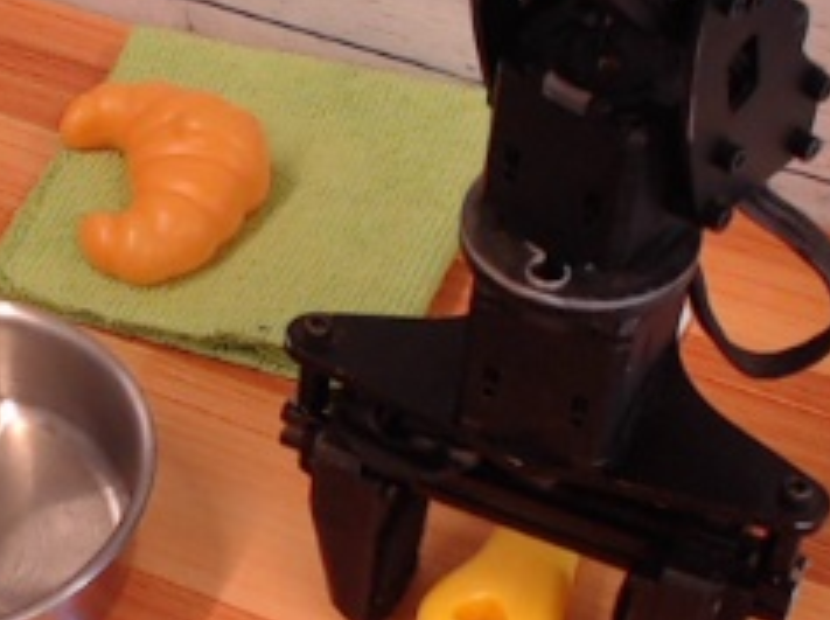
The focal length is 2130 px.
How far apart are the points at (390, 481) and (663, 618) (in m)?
0.057
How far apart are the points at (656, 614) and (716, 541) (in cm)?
1.8
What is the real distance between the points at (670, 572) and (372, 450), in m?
0.059
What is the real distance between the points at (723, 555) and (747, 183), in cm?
7.5
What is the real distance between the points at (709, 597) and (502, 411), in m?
0.050
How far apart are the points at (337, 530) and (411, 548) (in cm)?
3.1
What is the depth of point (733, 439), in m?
0.383
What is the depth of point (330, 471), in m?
0.406
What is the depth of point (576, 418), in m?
0.370
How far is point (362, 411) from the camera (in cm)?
40.4
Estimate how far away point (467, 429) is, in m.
0.385
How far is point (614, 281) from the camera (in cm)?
34.4
